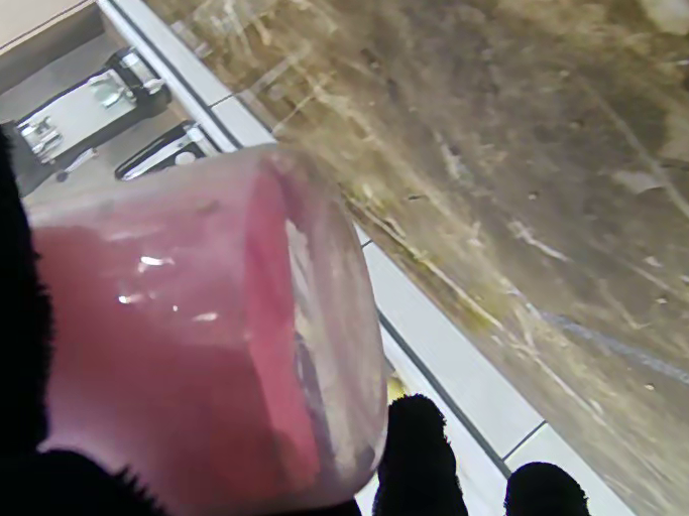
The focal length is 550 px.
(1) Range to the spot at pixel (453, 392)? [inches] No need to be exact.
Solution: About 21 inches
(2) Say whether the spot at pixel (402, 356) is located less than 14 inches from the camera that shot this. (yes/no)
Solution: No
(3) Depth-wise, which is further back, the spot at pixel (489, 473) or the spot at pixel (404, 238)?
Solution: The spot at pixel (489, 473)
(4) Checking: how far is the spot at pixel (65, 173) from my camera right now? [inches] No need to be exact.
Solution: About 23 inches
